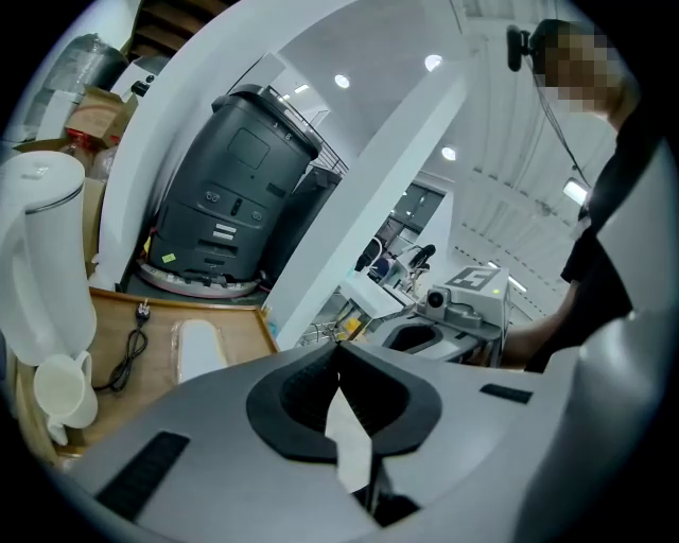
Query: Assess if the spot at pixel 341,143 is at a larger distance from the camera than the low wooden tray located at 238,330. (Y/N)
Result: Y
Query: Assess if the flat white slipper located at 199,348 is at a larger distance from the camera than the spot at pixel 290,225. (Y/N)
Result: N
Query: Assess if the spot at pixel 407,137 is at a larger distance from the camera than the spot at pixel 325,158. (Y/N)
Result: N
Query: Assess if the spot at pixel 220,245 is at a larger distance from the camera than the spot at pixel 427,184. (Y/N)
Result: N
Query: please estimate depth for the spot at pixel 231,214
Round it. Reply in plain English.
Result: Estimated at 25 inches.
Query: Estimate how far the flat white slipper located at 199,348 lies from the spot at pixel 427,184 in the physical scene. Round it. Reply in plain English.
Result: Roughly 264 inches in a straight line.
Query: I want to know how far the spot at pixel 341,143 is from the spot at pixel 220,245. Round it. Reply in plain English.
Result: The distance is about 241 inches.
